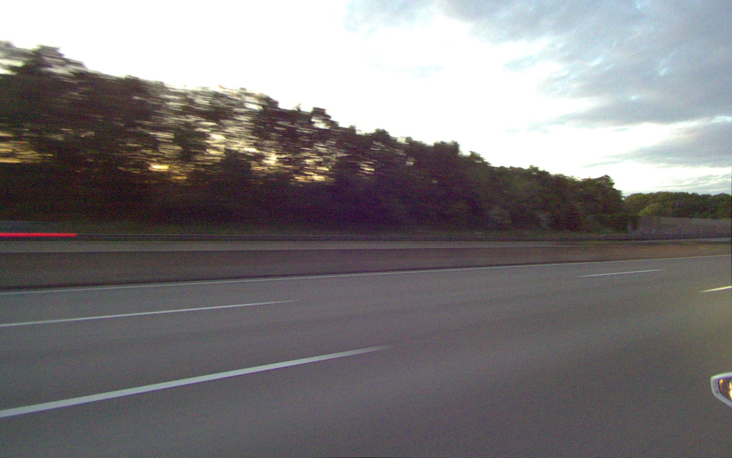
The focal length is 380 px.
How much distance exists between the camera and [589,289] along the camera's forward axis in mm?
10441

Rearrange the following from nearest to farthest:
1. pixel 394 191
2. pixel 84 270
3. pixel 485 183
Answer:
pixel 84 270 → pixel 394 191 → pixel 485 183

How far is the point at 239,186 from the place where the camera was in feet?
116

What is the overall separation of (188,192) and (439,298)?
31504 mm

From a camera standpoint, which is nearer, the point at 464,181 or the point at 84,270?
the point at 84,270

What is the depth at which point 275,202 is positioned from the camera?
37521mm

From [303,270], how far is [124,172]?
27591 mm

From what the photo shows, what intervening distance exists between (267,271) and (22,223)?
26.2 meters

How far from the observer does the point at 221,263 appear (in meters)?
11.2

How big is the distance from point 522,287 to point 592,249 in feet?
47.5

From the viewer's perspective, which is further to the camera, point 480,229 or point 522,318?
point 480,229

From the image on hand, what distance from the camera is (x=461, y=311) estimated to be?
23.8ft

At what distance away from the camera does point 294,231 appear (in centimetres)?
3694

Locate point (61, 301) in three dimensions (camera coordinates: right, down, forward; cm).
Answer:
(-605, 132, 741)

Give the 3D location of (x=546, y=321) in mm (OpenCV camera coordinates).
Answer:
(3079, 1489, 6521)

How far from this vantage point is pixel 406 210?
154 feet

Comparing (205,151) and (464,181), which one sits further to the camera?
(464,181)

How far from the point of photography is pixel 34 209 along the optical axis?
28.3 meters

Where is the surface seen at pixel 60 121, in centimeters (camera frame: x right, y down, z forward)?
(-2376, -814, 2887)

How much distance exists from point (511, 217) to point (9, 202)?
58000 millimetres

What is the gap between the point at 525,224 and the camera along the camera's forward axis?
59898mm

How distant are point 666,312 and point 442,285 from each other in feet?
16.2

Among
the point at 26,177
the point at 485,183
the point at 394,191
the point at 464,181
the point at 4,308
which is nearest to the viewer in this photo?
the point at 4,308
